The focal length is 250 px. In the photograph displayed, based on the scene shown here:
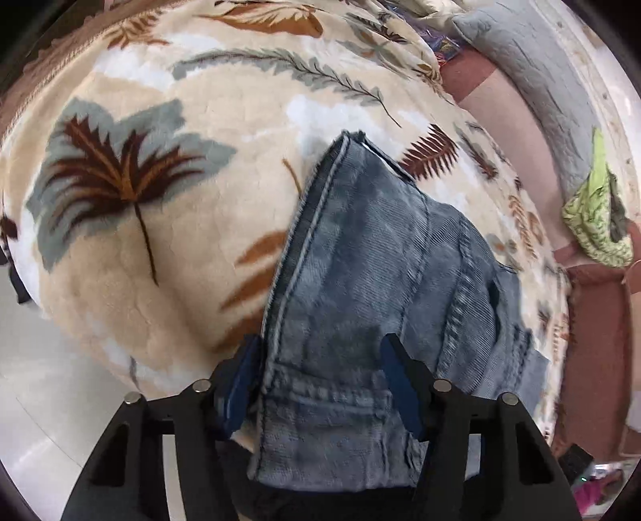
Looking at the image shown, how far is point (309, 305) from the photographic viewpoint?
102mm

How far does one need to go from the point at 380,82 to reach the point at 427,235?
236mm

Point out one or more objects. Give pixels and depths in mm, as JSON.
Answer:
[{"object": "leaf-patterned blanket", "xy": [168, 249], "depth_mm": 102}]

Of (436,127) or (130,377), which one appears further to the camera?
(436,127)

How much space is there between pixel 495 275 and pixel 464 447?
0.162m

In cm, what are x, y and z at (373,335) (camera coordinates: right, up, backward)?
(2.5, -2.7, -11.0)

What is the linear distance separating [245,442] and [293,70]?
277 millimetres

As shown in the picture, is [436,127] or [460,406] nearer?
[460,406]

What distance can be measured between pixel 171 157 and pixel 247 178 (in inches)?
1.88

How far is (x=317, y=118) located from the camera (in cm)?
16.4

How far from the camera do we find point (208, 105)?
124 mm

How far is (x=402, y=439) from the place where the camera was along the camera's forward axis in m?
0.103

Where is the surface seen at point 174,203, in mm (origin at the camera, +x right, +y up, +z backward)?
(-74, 37, -107)

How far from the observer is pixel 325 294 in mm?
105

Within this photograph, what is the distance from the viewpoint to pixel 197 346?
104 millimetres

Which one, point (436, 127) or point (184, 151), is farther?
point (436, 127)

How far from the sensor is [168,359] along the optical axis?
9.0 centimetres

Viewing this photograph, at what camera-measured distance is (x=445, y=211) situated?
5.84 inches
